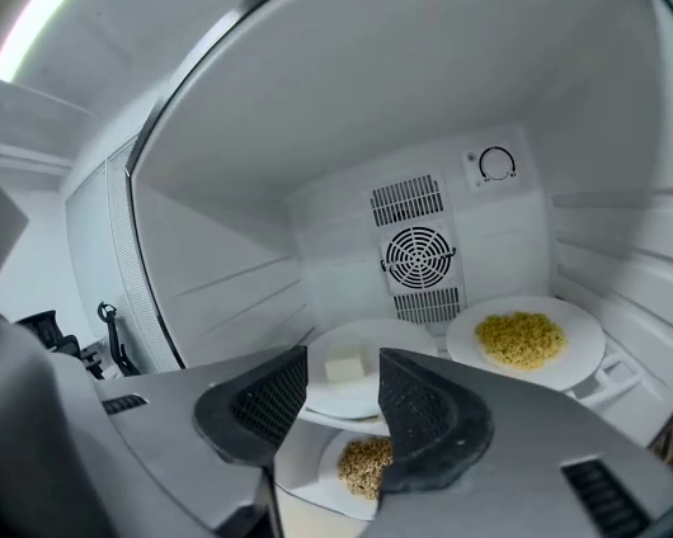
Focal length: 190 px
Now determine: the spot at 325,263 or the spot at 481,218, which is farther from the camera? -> spot at 325,263
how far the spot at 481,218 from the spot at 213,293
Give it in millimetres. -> 298
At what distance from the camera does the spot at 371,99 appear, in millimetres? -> 97
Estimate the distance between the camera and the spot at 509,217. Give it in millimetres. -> 170
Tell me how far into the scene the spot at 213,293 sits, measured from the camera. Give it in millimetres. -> 167
